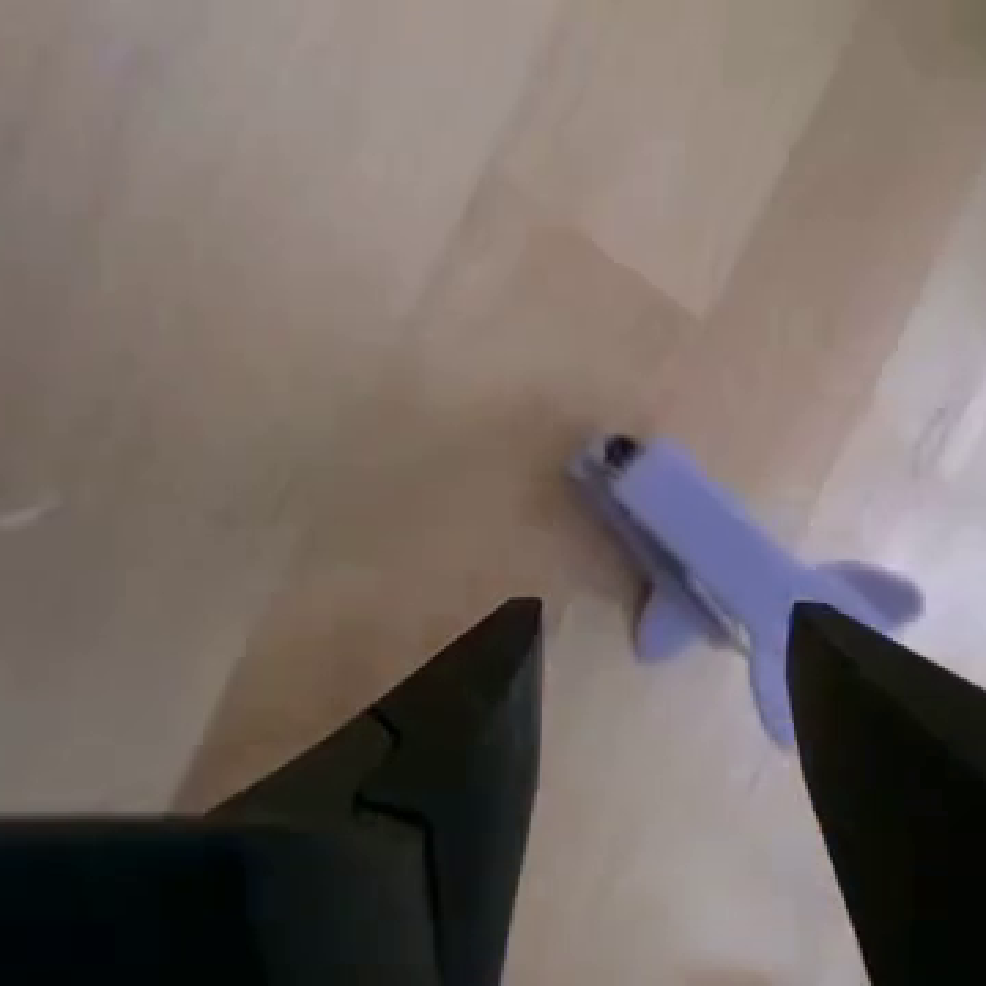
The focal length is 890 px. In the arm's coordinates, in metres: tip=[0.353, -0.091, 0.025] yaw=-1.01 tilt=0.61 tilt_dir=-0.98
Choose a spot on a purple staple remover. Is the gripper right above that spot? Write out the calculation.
Purple staple remover: pixel (721, 560)
Where the gripper would land: (525, 548)
Offset right in the image: about 0.020 m
Offset up in the image: about 0.002 m
Image right, in the arm's axes = (cos(yaw), sin(yaw)) = (cos(-1.01), sin(-1.01)) = (0.532, -0.847)
Image up, in the arm's axes = (-sin(yaw), cos(yaw)) = (0.847, 0.532)
Move = offset right * image right + offset up * image up = 0.020 * (0.532, -0.847) + 0.002 * (0.847, 0.532) = (0.012, -0.016) m
New position = tip + move = (0.353, -0.091) + (0.012, -0.016) = (0.365, -0.107) m
Length of the move = sqrt(0.012^2 + (-0.016)^2) = 0.02000 m
Lined up (within 0.02 m)? 0.02000 >= 0.02, so no
